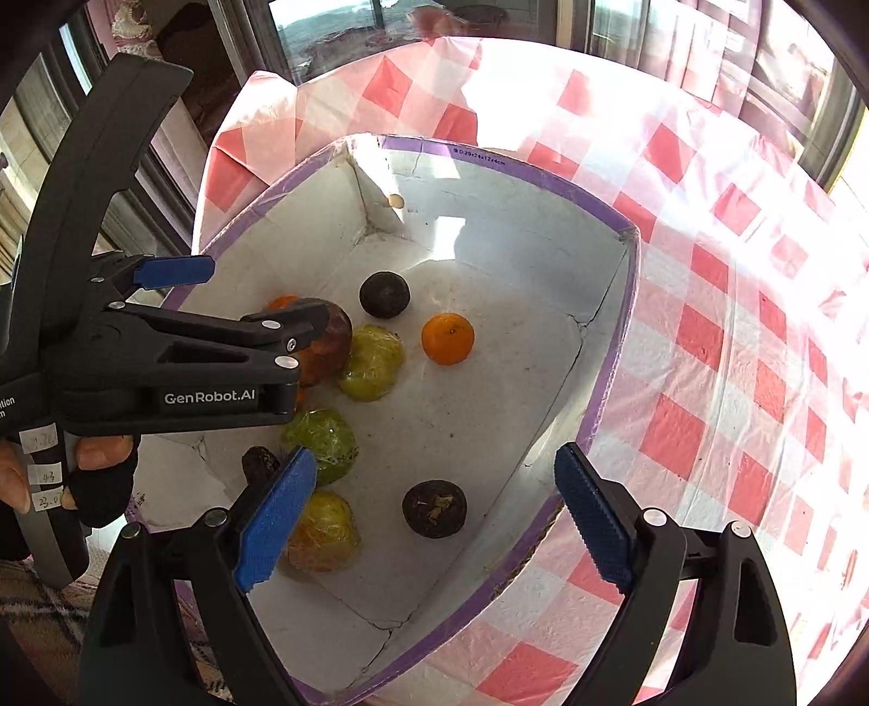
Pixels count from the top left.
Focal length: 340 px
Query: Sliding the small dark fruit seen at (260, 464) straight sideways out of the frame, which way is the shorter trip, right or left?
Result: left
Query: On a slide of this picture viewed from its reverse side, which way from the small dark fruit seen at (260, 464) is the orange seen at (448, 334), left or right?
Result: left
